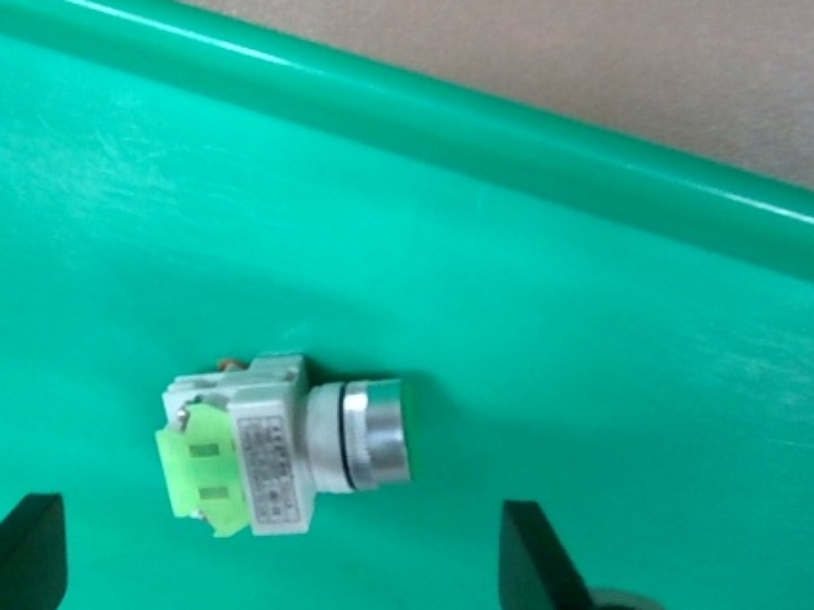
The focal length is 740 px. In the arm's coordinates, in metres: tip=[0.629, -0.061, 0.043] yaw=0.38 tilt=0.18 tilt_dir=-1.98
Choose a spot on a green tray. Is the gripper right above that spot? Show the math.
Green tray: at (46, 189)
Going straight down, the gripper lands at: (298, 499)
Gap right in the picture ≈ -0.073 m
Gap up in the picture ≈ 0.074 m
Picture right, in the arm's axes = (cos(yaw), sin(yaw)) = (cos(0.38), sin(0.38)) = (0.929, 0.371)
Picture up, in the arm's axes = (-sin(yaw), cos(yaw)) = (-0.371, 0.929)
Move = gap right × picture right + gap up × picture up = -0.073 × (0.929, 0.371) + 0.074 × (-0.371, 0.929) = (-0.095, 0.042) m
Target = tip + move = (0.629, -0.061) + (-0.095, 0.042) = (0.534, -0.019) m
Length of the move = √((-0.095)² + 0.042²) = 0.104 m
Lined up (within 0.02 m)? 0.104 ≥ 0.02, so no
